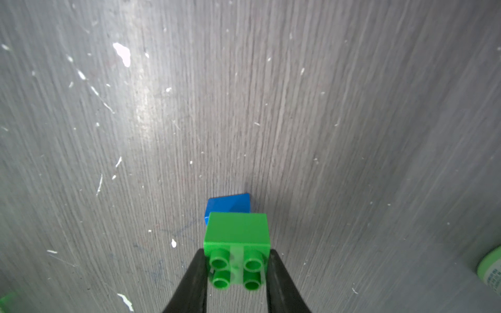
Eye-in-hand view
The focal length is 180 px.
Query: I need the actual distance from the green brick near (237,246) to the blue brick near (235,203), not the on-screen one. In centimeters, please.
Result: ~4.4 cm
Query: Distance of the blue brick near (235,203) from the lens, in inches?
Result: 5.0 in from the camera.
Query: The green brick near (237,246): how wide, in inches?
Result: About 1.3 in across.
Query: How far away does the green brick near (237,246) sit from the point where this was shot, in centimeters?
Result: That's 8.4 cm.
